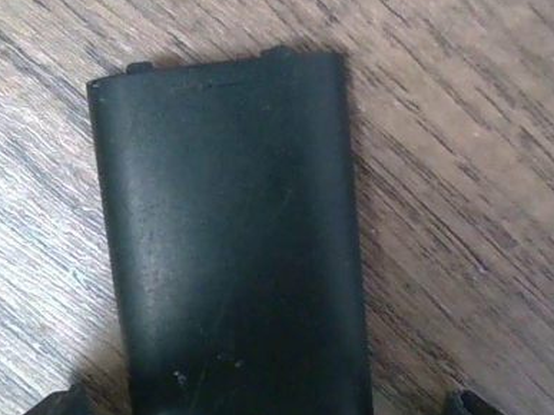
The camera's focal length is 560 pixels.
Compute the depth of pixel (498,305) in camera coordinates. In centimeters, please. Round it. 9 cm
Under 3.9 cm from the camera, pixel (49,77)? True or false? False
How far back from the lens is pixel (507,371), in centimeters? Round it. 9 cm
